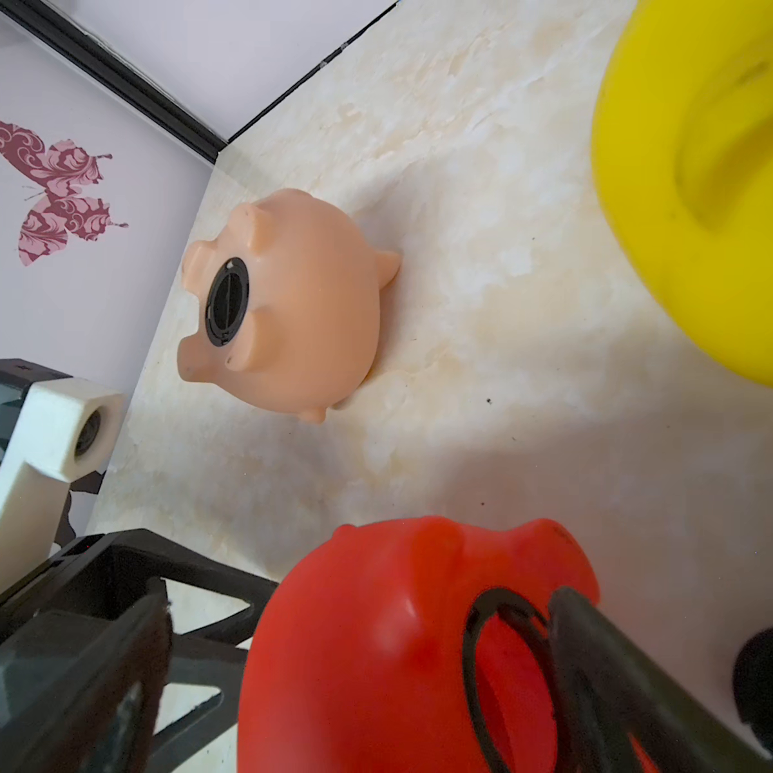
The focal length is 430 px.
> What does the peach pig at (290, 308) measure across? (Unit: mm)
About 116 millimetres.
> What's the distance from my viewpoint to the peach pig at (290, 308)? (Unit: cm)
About 20.5 centimetres.
